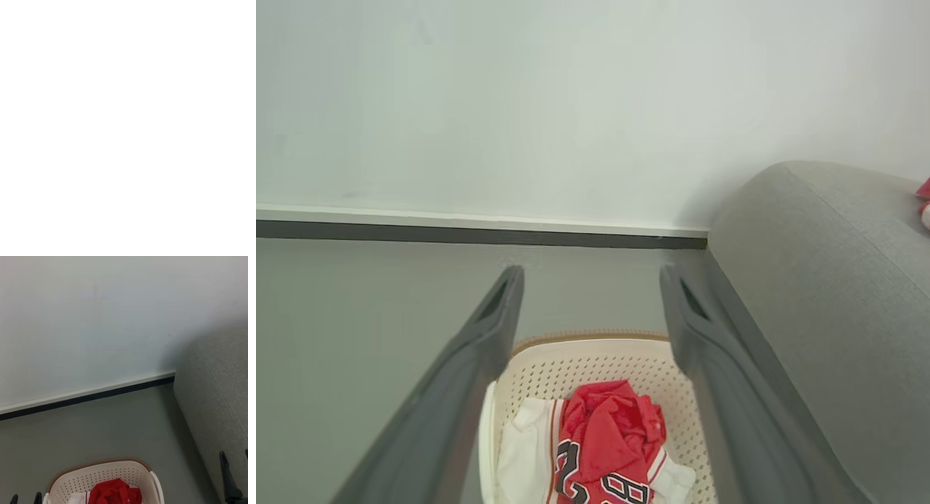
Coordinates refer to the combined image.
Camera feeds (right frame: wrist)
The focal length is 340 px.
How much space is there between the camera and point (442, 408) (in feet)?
0.212

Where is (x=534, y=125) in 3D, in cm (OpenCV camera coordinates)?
(-9.9, -21.6, 58.4)

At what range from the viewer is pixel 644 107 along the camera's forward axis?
61.9 centimetres

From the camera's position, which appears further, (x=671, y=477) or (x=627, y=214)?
(x=627, y=214)

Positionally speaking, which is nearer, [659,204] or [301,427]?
[301,427]

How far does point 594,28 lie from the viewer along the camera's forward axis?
20.27 inches

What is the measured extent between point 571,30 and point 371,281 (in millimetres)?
519

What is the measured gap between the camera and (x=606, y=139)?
0.640 m

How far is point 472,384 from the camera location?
0.074m

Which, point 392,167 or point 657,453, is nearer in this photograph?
point 657,453

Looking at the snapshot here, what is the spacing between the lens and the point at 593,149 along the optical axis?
2.113 feet

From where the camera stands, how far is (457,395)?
0.226 feet

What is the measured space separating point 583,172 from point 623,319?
11.92 inches

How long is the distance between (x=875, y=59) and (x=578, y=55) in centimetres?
61.6

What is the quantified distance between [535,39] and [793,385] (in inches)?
26.32

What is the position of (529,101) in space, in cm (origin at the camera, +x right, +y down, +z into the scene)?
(-10.3, -24.4, 55.8)

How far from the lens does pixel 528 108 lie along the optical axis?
0.564m
